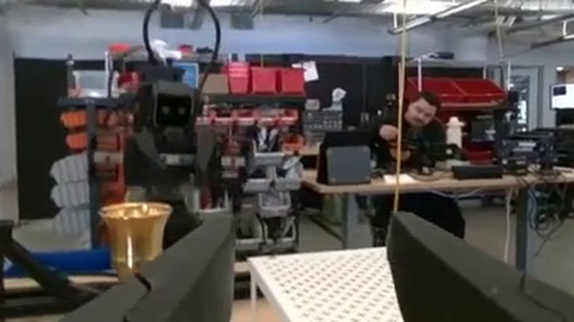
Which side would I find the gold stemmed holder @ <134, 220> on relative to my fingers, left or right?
Left.
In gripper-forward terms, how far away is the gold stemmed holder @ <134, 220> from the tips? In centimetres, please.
9.2 centimetres.
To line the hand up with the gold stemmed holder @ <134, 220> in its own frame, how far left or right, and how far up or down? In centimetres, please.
Left by 6.8 centimetres, down by 4.8 centimetres.
